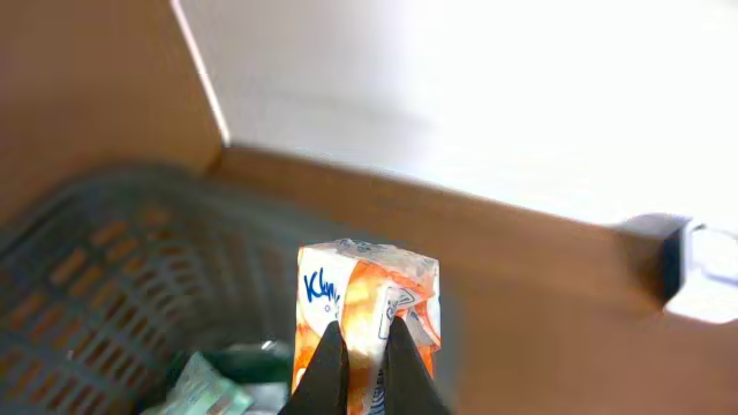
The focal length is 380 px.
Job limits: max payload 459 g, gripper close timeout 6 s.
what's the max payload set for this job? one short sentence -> The max payload is 459 g.
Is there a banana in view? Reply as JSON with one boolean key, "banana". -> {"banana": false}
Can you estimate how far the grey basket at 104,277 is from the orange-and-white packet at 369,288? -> 313 mm.
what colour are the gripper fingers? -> black
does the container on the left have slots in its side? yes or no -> yes, it does
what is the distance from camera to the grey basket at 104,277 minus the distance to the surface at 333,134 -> -351 mm.
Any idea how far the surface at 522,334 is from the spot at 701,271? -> 261 mm.
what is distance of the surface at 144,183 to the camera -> 306 mm.
